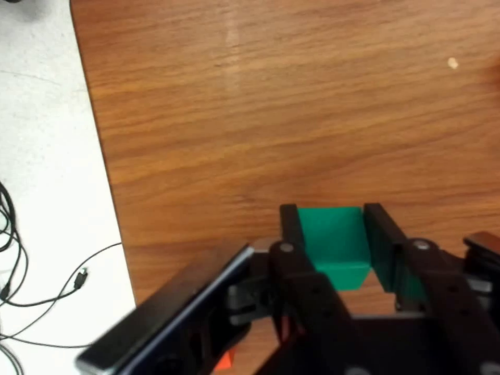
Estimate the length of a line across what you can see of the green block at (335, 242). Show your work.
True span ≈ 3.6 cm
Opposite edges: (329, 208), (344, 289)
Span in pixels = √((344 − 329)² + (289 − 208)²) = 82 px
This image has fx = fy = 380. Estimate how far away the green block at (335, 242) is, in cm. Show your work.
Distance from the camera = focal length × true span ÷ span in pixels = 380 × 3.6 ÷ 82 = 16.7 cm
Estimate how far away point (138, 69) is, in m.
0.202
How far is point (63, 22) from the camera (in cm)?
95.0
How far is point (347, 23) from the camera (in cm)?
19.0
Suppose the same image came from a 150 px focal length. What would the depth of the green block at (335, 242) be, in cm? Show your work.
Distance from the camera = focal length × true span ÷ span in pixels = 150 × 3.6 ÷ 82 = 6.6 cm
